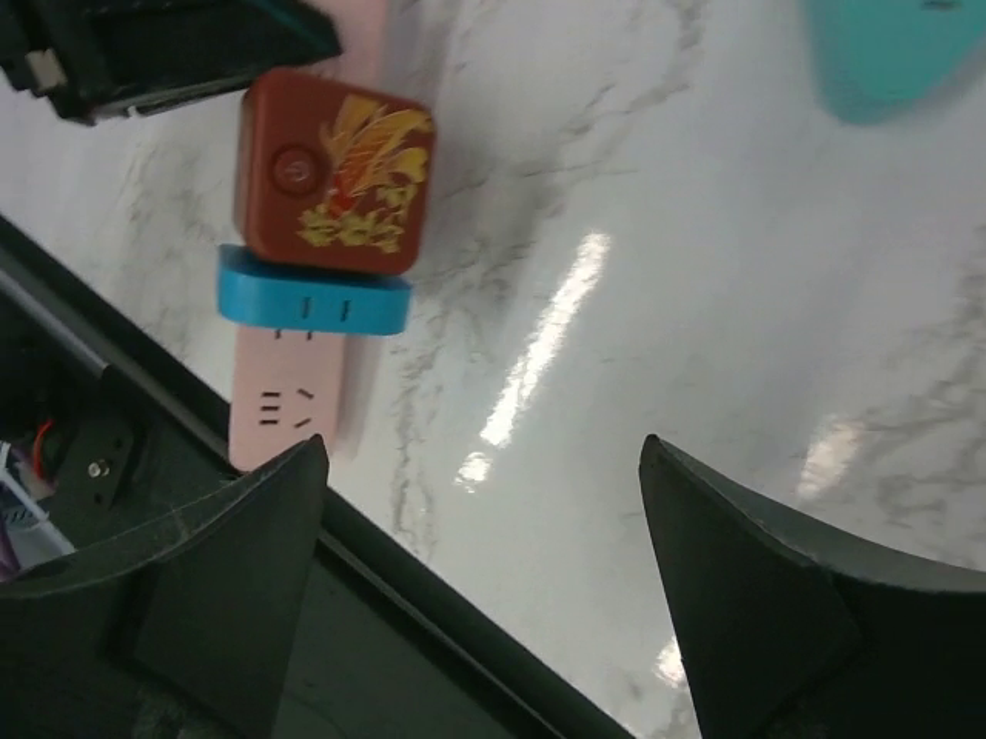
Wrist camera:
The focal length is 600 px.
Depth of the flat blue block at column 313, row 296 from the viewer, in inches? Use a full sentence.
The flat blue block at column 313, row 296 appears at a camera distance of 8 in.
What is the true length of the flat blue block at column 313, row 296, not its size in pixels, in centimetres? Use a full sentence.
The actual length of the flat blue block at column 313, row 296 is close to 6 cm.
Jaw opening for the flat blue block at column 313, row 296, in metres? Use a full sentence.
To fit around the flat blue block at column 313, row 296, the fingers should spread 0.02 m.
